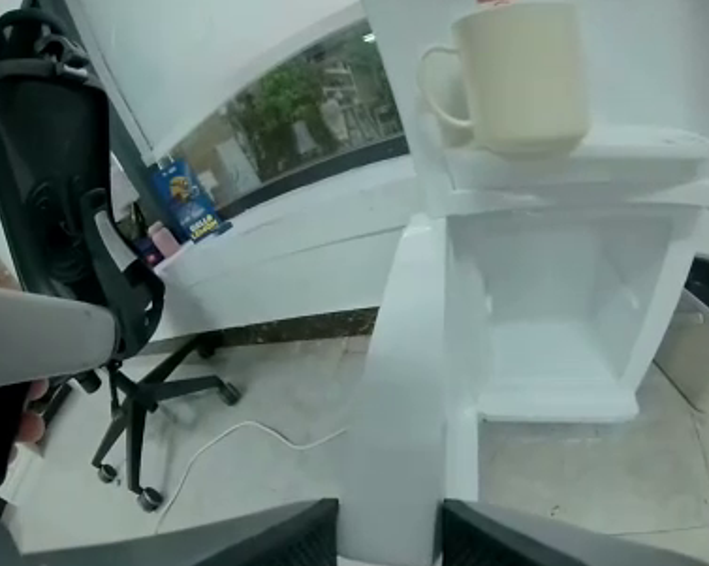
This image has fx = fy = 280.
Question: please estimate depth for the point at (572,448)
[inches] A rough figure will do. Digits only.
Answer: 13

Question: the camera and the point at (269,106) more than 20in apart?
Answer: Yes

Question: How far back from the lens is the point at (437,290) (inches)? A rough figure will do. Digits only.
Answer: 6

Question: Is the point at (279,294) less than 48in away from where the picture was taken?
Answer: Yes

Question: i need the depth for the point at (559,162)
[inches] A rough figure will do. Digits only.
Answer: 7

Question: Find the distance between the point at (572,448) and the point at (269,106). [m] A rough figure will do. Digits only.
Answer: 1.19

